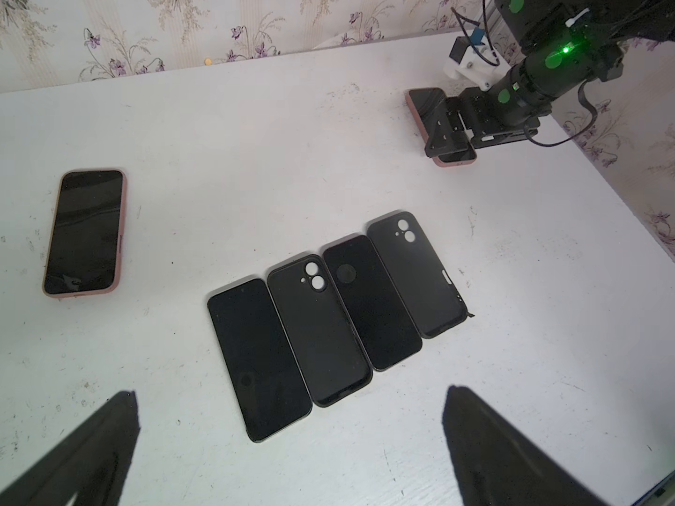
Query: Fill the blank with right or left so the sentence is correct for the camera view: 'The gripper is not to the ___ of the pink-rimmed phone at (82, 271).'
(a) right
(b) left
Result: b
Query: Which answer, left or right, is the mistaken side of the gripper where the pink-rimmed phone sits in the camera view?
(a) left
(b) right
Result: b
